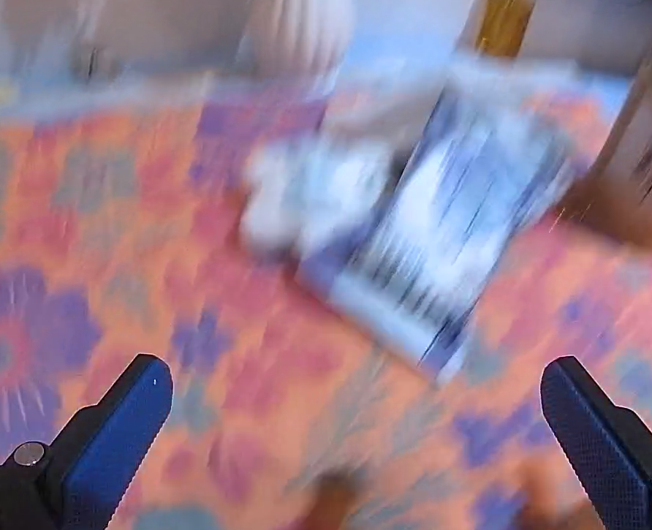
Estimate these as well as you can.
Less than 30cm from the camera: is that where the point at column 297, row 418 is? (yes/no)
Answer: Yes.
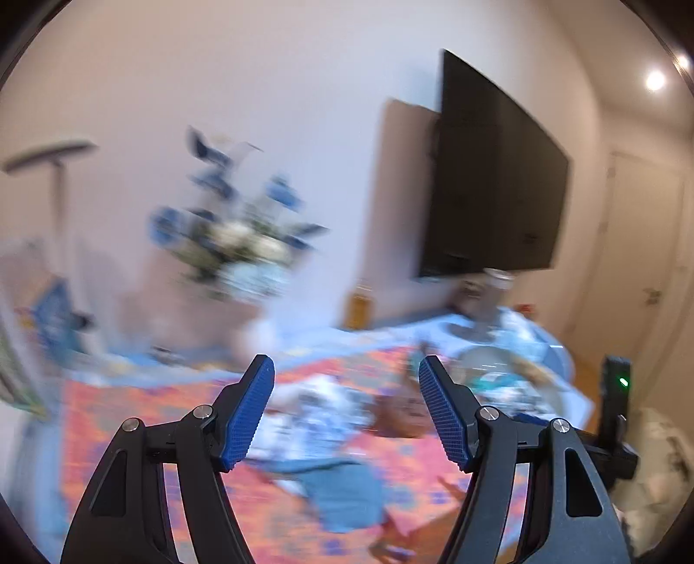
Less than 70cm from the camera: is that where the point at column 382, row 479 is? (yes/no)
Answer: Yes.
